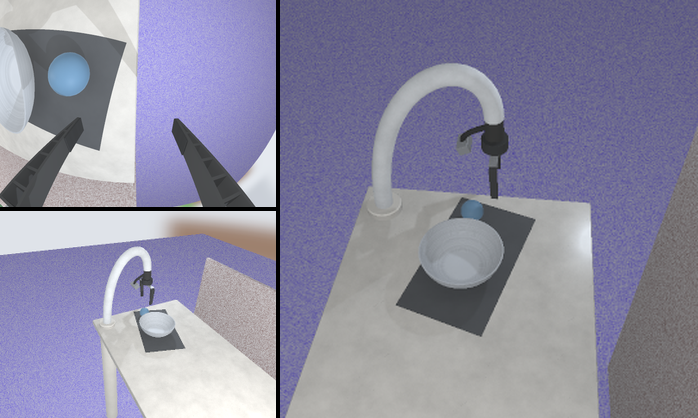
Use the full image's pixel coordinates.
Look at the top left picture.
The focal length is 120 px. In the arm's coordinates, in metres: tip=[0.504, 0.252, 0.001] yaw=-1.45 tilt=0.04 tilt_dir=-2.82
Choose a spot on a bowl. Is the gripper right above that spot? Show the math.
Bowl: at (14, 83)
Spot straight below the gripper: (128, 103)
Offset right in the picture ≈ -0.252 m
Offset up in the picture ≈ 0.049 m
Picture right, in the arm's axes = (cos(yaw), sin(yaw)) = (cos(-1.45), sin(-1.45)) = (0.121, -0.993)
Picture up, in the arm's axes = (-sin(yaw), cos(yaw)) = (0.993, 0.121)
Move = offset right · picture right + offset up · picture up = -0.252 · (0.121, -0.993) + 0.049 · (0.993, 0.121) = (0.018, 0.256) m
Target = tip + move = (0.504, 0.252) + (0.018, 0.256) = (0.522, 0.508) m
Distance to move = √(0.018² + 0.256²) = 0.257 m
Lined up (within 0.02 m)? 0.257 ≥ 0.02, so no
